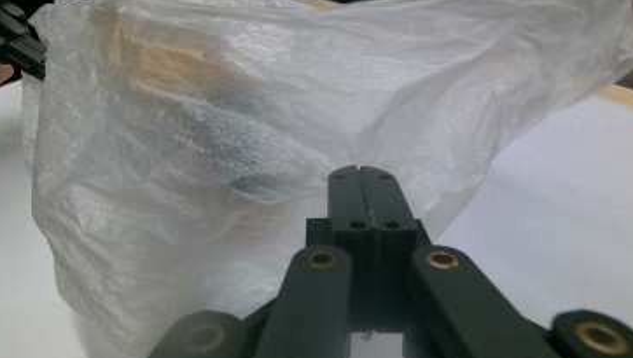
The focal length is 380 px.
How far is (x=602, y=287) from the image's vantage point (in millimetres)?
211

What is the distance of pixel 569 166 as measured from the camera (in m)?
0.281

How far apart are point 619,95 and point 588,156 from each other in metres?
0.115

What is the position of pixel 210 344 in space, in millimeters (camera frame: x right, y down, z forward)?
(-15, 23, 54)

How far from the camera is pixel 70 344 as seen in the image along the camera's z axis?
0.755ft

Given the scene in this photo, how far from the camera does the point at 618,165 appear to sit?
275 millimetres

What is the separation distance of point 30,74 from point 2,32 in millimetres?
35

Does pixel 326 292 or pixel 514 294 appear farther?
pixel 514 294

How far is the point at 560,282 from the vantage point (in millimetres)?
217

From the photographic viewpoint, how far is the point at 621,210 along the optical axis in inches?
9.69

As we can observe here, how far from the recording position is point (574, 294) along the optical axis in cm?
21.0

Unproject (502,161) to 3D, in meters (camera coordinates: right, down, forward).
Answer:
(0.146, -0.014, 0.294)

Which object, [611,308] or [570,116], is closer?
[611,308]

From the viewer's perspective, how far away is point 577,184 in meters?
0.267

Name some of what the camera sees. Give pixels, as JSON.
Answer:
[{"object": "bag", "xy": [305, 96]}, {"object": "film", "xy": [354, 103]}]

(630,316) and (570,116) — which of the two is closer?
(630,316)

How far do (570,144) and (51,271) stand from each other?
0.404 metres
